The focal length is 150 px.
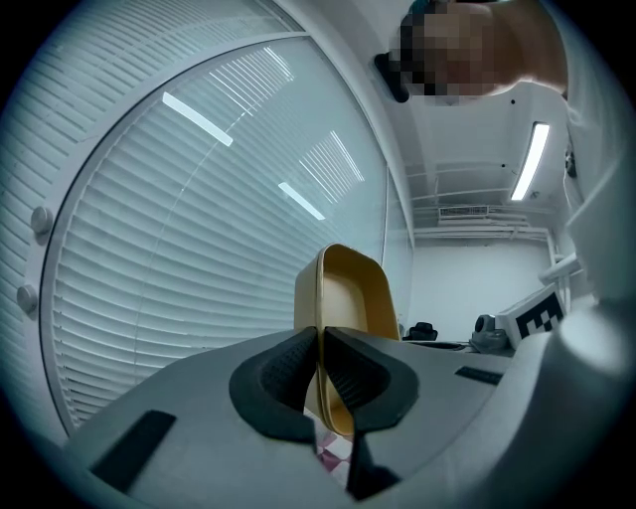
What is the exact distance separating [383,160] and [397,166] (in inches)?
23.21

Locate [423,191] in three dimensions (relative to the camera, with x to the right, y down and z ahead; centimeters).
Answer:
(191.2, -115.0, 228.1)

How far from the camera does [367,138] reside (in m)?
0.788

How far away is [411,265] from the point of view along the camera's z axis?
8.118 feet

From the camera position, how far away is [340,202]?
0.533 m

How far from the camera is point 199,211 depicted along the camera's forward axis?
204 millimetres

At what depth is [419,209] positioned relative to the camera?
2524 mm

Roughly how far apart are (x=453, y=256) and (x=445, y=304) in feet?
2.977

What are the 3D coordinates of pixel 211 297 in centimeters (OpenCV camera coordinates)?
(-18.7, 7.5, 22.2)

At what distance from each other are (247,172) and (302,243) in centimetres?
21.2

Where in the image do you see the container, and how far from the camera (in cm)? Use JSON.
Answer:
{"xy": [351, 295], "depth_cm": 17.0}

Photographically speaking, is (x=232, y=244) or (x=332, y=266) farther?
(x=232, y=244)

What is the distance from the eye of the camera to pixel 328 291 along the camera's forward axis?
157mm

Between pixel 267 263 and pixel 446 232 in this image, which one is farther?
pixel 446 232

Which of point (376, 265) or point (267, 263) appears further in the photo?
point (267, 263)

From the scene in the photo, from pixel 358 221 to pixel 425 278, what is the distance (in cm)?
263.7

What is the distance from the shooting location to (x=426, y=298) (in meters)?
2.320

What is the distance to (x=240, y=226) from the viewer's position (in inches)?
10.42
